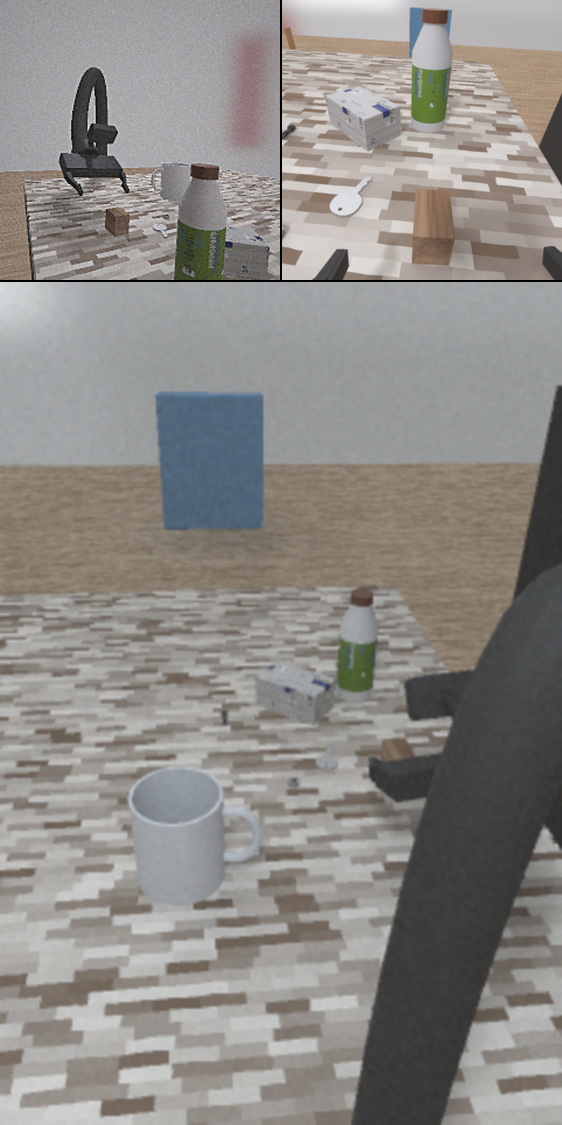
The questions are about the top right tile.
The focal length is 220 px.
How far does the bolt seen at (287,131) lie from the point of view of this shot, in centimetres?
29.0 centimetres
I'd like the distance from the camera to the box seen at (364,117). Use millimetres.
253 millimetres
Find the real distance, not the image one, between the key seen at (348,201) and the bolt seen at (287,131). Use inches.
6.1 inches
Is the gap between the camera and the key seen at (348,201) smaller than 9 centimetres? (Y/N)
N
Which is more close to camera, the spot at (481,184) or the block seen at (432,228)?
the block seen at (432,228)
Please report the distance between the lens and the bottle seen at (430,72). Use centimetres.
26.7 centimetres
